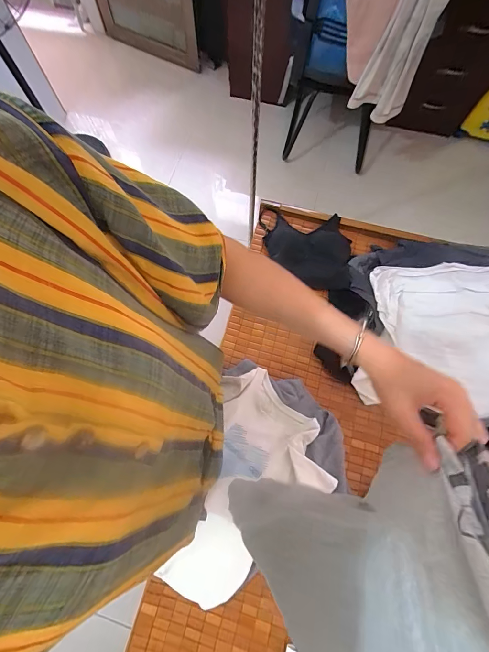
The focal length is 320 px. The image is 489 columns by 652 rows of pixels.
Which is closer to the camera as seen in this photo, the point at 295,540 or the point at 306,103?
the point at 295,540

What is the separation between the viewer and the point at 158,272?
0.911ft

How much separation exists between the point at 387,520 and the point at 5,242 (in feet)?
1.310

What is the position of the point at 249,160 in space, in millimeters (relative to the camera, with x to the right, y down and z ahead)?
(29, -1196, 2228)

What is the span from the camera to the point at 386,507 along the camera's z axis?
343mm

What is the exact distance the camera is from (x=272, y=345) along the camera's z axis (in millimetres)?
1008

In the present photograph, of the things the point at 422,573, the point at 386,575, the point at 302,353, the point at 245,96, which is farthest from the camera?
the point at 245,96

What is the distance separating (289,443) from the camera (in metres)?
0.902

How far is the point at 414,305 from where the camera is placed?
103.1cm

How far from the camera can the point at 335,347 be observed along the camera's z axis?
0.392 m

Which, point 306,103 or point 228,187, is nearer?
point 306,103

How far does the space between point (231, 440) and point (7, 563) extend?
790mm

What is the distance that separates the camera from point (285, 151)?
5.886 ft

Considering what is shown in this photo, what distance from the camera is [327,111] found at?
4.942 ft

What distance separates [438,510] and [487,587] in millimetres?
68

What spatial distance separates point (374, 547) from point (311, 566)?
0.095 metres

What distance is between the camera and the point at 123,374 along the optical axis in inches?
8.48

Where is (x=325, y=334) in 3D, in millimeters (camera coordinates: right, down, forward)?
(95, 9, 390)

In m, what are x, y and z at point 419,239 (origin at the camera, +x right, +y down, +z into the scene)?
(0.577, -0.291, 1.078)

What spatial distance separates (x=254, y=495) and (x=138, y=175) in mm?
579

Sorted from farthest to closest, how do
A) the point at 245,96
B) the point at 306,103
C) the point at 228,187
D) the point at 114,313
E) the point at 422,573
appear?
the point at 228,187
the point at 245,96
the point at 306,103
the point at 422,573
the point at 114,313

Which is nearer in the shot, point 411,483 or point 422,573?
point 422,573

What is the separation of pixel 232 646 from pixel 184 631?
0.380ft
